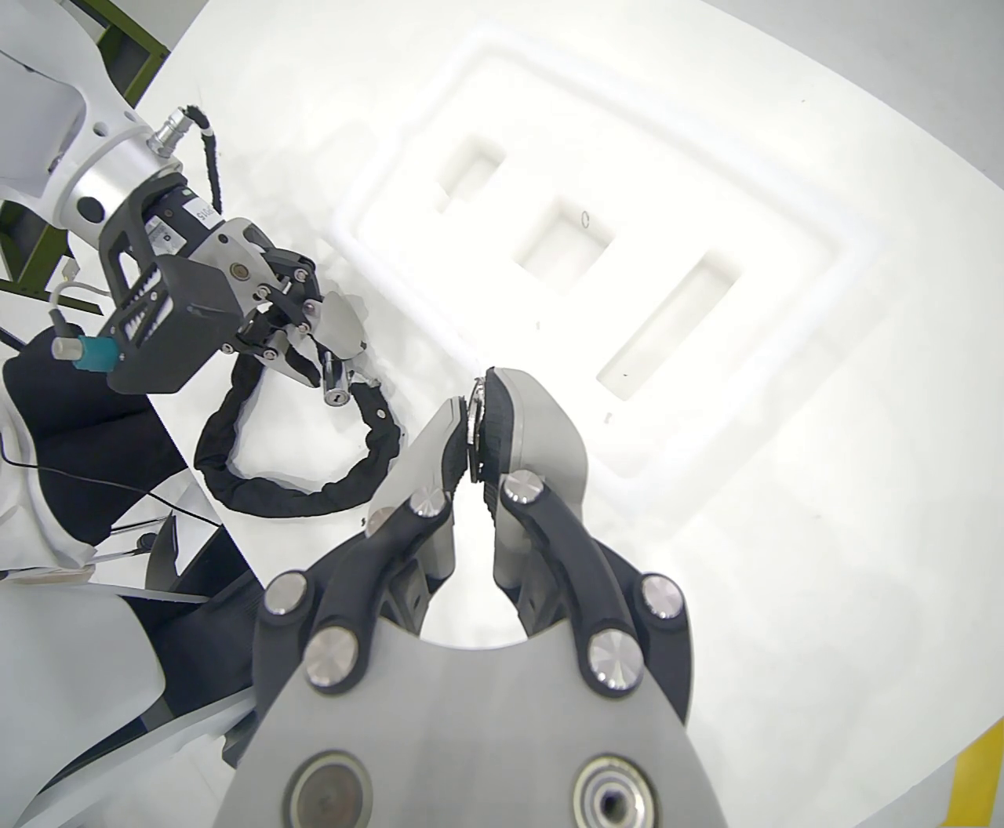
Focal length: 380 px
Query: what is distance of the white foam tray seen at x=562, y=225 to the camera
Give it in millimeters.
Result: 242 mm
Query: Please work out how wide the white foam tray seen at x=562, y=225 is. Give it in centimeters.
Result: 19.1 cm
